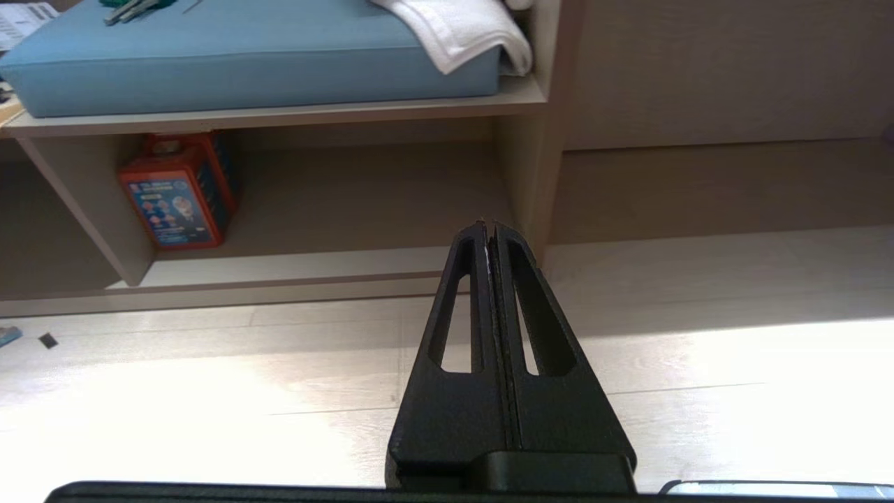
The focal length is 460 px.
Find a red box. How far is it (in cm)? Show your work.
Position in the image: (169, 184)
Edge pixels: (159, 155), (193, 247)
Span in the image = sqrt((193 - 159)**2 + (247 - 155)**2) = 98 px
Physical span ~ 19.6 cm
Depth = focal length * physical span / span in the image = 460 * 19.6 / 98 = 92.0 cm
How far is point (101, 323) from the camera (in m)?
0.927
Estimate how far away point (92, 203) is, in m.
0.793
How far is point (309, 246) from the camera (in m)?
0.976
